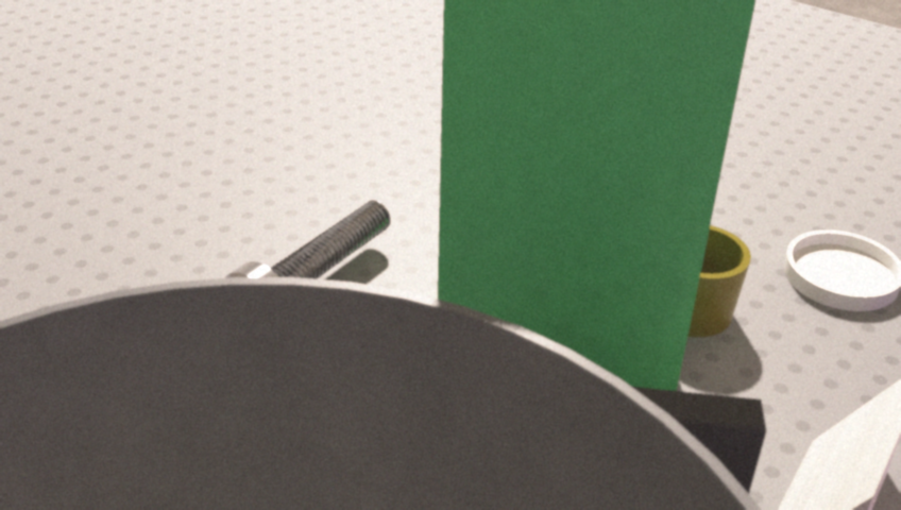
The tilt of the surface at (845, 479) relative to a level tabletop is 64°.
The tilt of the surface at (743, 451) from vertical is 0°.
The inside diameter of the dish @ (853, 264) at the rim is 47mm.
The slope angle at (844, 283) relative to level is 0°.
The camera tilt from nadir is 54°.
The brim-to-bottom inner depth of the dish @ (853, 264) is 6mm.
